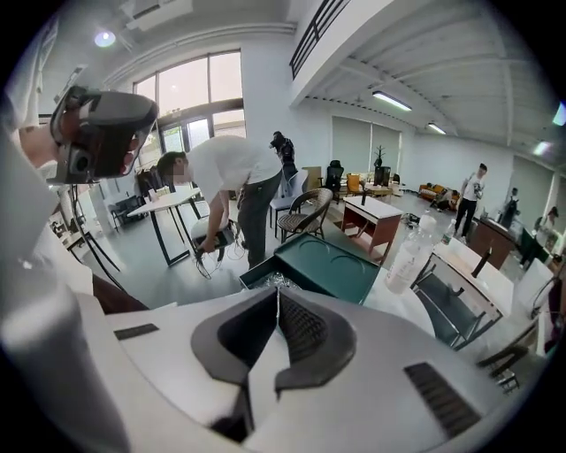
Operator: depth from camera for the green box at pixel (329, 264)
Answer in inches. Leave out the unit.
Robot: 12.3
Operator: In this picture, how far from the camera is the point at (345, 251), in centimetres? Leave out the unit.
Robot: 34.5
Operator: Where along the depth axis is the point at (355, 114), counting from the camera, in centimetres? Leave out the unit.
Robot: 327.6
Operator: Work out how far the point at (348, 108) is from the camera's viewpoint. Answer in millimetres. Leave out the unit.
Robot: 3167
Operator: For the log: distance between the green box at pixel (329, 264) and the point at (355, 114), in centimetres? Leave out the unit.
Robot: 522.6
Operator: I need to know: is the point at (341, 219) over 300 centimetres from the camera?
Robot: No.
